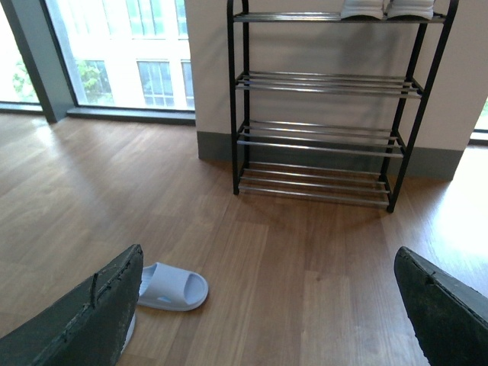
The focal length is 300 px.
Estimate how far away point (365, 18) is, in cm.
65.0
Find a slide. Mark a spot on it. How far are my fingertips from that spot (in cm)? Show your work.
Where the fingertips would meet: at (268, 254), depth ≈ 10.0 cm
Slide: at (171, 287), depth ≈ 66.6 cm
Ahead = object depth − fingertip depth = 66.6 − 10.0 = 56.6 cm
Right of the fingertips ≈ -16.7 cm
Down from the fingertips ≈ 19.8 cm
Total distance = √(ahead² + right² + down²) = √(56.6² + (-16.7)² + 19.8²) = 62.2 cm
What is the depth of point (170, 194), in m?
1.042
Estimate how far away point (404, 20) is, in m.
0.637
